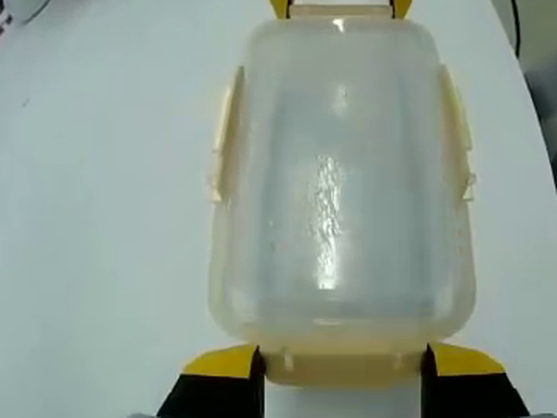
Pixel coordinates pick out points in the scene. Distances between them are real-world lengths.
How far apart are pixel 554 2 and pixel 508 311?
203.1 cm

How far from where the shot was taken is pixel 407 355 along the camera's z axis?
0.10 meters

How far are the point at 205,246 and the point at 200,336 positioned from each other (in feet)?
0.20

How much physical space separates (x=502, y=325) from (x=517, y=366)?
0.03m

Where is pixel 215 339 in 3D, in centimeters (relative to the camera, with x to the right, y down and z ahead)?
(-4.6, 8.7, 20.8)

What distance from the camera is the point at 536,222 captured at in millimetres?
180

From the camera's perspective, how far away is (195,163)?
0.25 m

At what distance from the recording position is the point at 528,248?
17.7 centimetres

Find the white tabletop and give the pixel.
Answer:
[70, 206]

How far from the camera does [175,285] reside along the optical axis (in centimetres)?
22.5

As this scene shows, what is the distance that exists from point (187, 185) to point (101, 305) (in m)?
0.13

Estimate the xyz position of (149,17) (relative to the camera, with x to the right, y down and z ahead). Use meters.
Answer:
(-0.181, -0.234, 0.346)

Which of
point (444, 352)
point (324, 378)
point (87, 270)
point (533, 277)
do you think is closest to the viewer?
point (444, 352)

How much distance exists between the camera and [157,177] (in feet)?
0.84

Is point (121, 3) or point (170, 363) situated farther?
point (121, 3)

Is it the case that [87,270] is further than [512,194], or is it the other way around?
[87,270]

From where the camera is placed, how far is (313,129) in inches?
7.78

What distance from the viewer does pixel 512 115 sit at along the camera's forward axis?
21.0 cm
